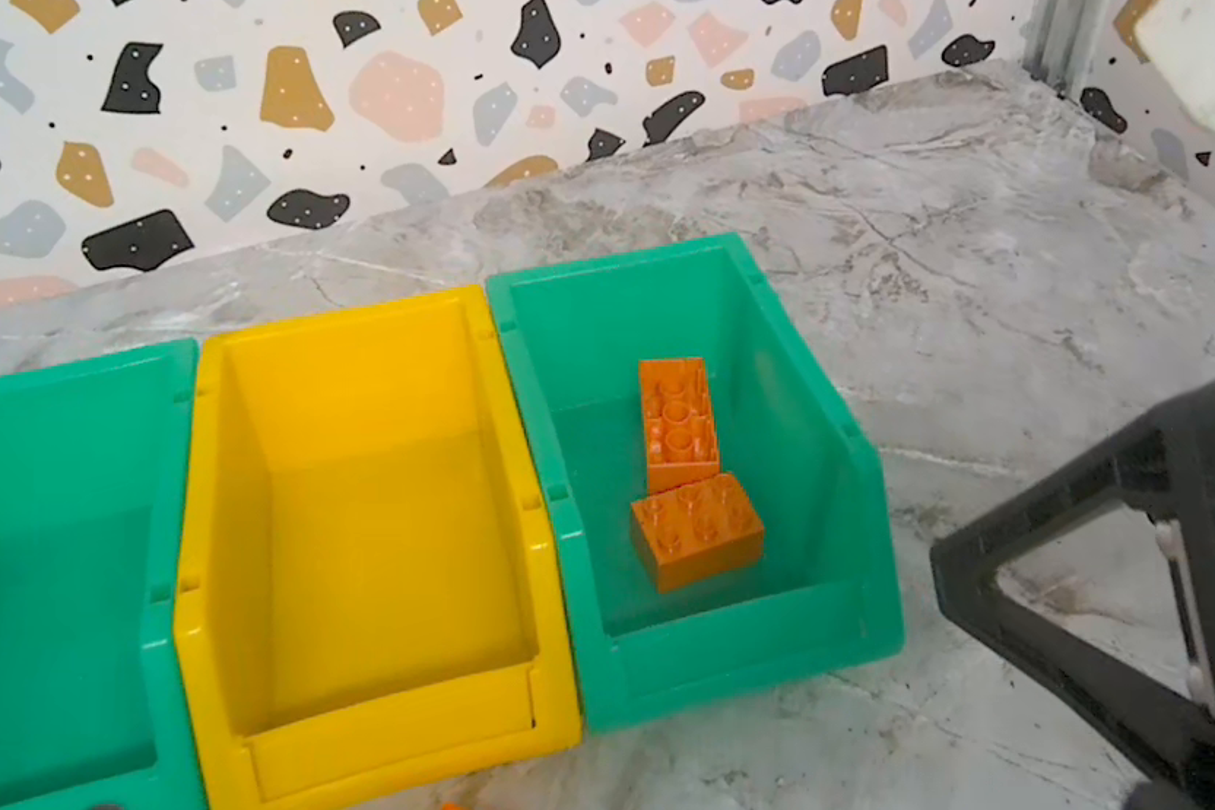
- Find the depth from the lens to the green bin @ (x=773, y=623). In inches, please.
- Looks like 13.8 inches.
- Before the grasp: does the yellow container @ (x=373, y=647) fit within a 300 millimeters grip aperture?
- yep
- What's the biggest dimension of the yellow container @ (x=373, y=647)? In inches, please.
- Maybe 7.2 inches.
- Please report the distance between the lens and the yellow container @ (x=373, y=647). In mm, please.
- 388 millimeters from the camera.
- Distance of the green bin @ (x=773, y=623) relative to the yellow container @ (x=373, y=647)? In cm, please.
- Best guess: 15.8 centimeters.
